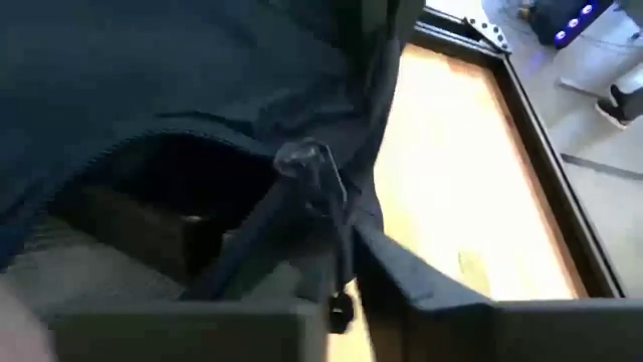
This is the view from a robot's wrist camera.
Operator: Need the farther of pixel (406, 265) and pixel (501, 255) from the camera.
Robot: pixel (501, 255)
Operator: Need the farther of pixel (475, 31) and pixel (464, 221) from the camera.
Robot: pixel (475, 31)
Operator: Need the farther of pixel (406, 277) and pixel (531, 146) from the camera.
Robot: pixel (531, 146)
Operator: Tell me the distance between the camera and pixel (564, 180). (in millimeters)
Robot: 331
